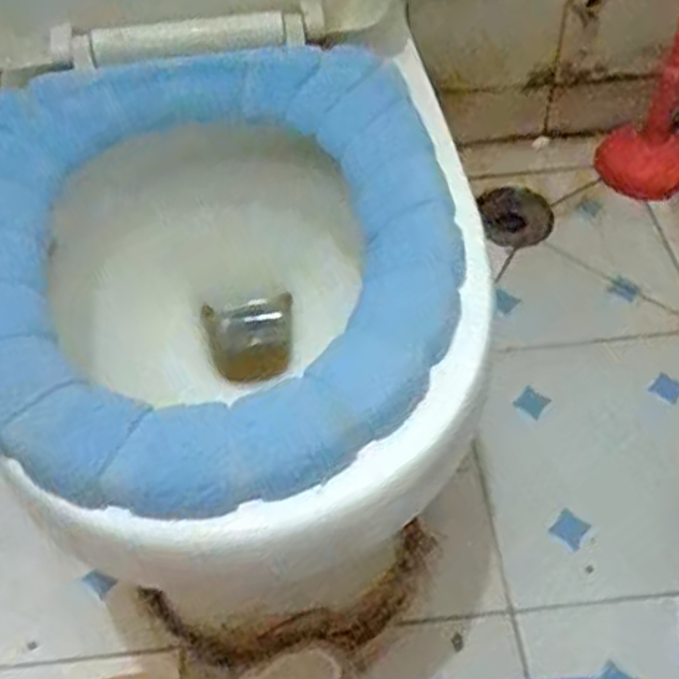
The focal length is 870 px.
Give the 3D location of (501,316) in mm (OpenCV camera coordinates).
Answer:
(190, -27, 1016)

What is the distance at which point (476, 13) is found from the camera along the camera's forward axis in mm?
1010

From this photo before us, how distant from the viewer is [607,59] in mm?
1083

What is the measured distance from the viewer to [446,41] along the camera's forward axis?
103.8 cm

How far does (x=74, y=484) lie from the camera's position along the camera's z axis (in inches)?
17.71

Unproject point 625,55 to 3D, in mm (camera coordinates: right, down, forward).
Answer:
(361, -359, 1079)

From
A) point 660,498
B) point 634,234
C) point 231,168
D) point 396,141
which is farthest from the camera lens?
point 634,234

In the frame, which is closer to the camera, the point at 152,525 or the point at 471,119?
the point at 152,525

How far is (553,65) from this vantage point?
108.7 cm

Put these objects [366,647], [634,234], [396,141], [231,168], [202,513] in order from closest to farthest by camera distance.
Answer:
[202,513]
[396,141]
[231,168]
[366,647]
[634,234]

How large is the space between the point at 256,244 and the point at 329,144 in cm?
17.4

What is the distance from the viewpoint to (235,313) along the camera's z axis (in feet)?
2.626

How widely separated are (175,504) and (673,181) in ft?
2.931

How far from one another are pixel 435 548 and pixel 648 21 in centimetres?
68.7

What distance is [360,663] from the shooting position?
30.58 inches

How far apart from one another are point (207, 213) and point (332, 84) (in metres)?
0.158

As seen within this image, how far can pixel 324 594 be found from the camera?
2.500 feet

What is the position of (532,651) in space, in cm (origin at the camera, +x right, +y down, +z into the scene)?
(17.1, 27.5, 78.4)

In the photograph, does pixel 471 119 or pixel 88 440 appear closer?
pixel 88 440

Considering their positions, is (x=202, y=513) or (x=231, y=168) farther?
(x=231, y=168)

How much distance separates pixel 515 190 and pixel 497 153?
6.3 cm

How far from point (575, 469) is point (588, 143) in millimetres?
495

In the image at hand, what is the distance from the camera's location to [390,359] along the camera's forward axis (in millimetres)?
495
